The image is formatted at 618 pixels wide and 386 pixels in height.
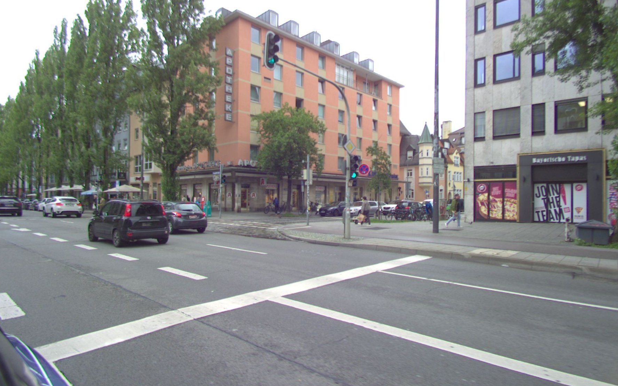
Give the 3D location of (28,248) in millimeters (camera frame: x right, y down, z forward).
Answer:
(-8607, 1659, 10721)

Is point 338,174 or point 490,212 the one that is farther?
point 338,174

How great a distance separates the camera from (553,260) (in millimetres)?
8100

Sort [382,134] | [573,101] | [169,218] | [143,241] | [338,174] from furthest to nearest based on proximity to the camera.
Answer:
[382,134]
[338,174]
[573,101]
[169,218]
[143,241]

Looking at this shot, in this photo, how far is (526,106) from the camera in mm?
19739

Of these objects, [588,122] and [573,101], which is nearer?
[573,101]

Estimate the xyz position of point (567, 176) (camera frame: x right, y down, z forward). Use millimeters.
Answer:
(13893, -848, 18467)

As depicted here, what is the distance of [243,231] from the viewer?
16.9 m

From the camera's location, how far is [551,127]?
18952 mm

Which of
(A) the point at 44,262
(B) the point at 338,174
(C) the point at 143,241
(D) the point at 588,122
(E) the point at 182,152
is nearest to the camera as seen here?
(A) the point at 44,262

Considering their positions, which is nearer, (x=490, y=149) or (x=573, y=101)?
(x=573, y=101)

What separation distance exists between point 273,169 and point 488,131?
17.1 m

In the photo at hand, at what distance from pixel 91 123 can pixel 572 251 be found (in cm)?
4648

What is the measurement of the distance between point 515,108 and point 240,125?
895 inches

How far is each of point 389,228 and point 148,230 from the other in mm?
12370

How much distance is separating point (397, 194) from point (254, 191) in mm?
26272

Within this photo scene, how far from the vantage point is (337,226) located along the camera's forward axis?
65.8ft

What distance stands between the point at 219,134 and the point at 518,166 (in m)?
26.4

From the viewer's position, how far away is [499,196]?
67.8 ft

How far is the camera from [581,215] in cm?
1831

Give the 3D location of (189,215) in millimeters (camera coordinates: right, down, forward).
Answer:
(-5109, 953, 14849)

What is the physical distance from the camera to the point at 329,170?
4195 centimetres

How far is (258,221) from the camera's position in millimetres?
24283
